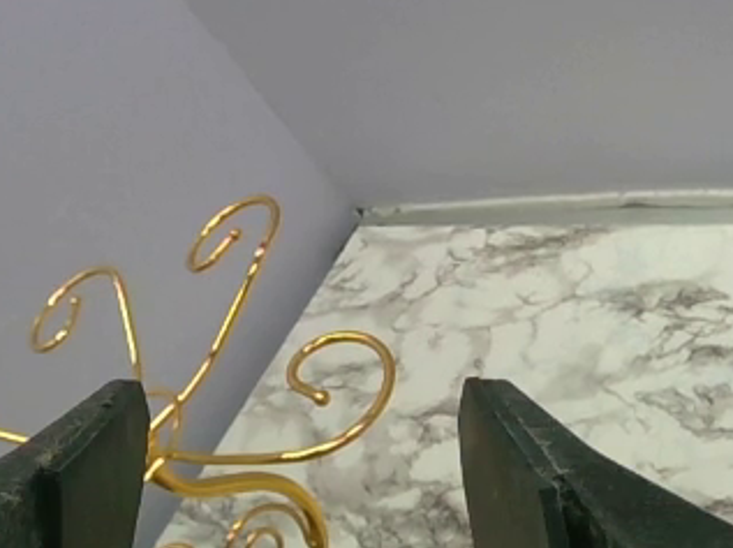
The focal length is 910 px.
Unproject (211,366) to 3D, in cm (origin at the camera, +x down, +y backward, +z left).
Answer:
(9.3, -91.0, 15.6)

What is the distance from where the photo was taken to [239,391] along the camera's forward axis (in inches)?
37.30

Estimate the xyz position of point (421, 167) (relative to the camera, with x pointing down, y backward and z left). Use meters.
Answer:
(-0.108, -0.932, -0.056)

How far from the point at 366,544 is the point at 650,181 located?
38.5 centimetres

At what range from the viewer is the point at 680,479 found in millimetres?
591

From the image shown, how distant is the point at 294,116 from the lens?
0.969 meters

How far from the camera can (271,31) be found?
869mm

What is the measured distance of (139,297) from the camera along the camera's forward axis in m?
0.866

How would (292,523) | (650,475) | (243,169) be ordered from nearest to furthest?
(650,475) → (292,523) → (243,169)

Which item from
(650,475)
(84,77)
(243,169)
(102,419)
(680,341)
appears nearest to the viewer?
(102,419)

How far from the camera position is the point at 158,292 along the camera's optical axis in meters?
0.878

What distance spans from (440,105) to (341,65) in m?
0.104

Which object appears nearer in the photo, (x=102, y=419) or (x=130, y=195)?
(x=102, y=419)

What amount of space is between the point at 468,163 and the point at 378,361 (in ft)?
0.703

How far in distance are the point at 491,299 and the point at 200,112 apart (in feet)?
1.146

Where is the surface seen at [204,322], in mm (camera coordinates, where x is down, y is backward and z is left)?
(49, -917, 164)

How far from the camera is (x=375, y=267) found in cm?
93.6

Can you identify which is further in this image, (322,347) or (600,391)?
(322,347)

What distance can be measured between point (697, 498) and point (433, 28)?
0.423 metres

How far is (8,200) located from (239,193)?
0.811ft

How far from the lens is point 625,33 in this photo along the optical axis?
671mm

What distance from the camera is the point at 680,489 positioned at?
1.920 ft

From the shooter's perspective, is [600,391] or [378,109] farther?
[378,109]
